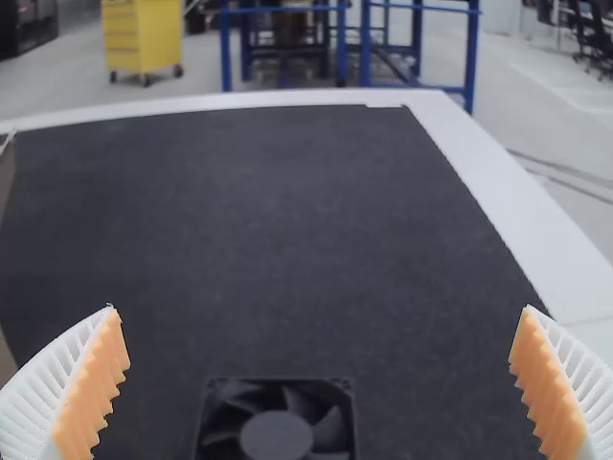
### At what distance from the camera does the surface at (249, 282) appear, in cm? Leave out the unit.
47.4

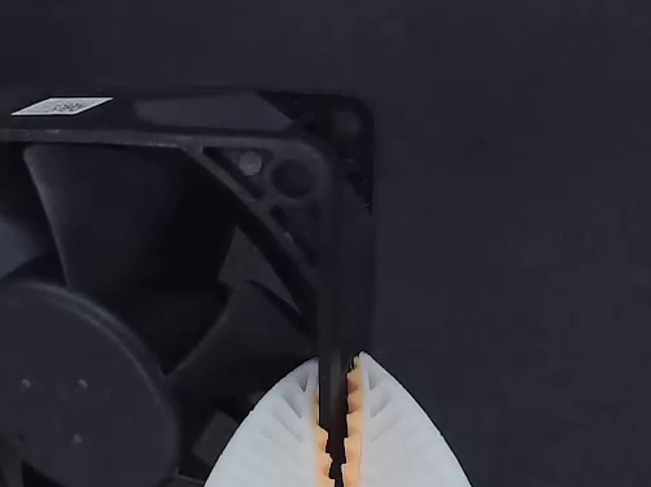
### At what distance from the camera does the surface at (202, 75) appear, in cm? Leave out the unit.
36.3

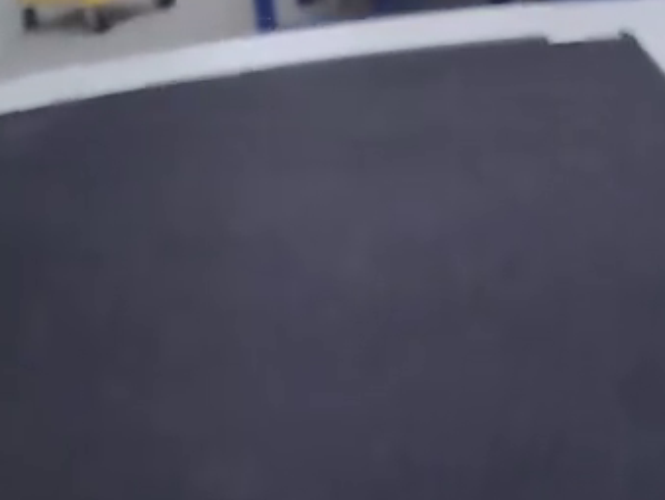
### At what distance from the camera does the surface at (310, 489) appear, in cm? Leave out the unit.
43.0

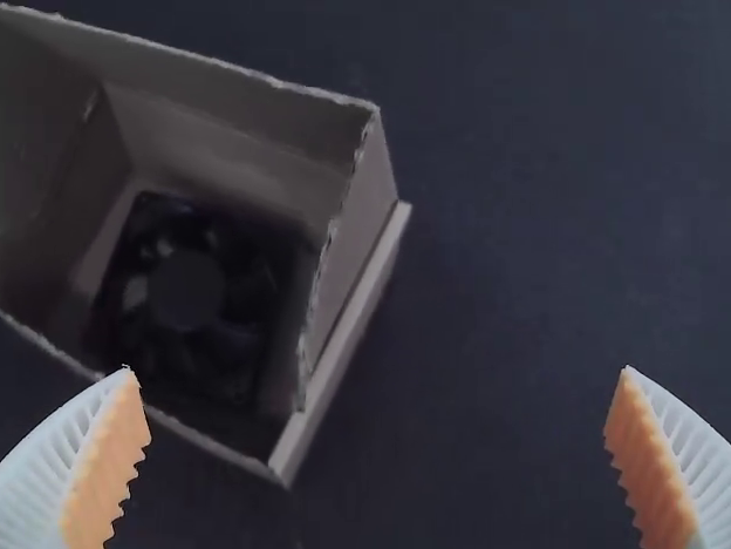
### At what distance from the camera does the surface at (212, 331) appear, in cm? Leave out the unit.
32.0

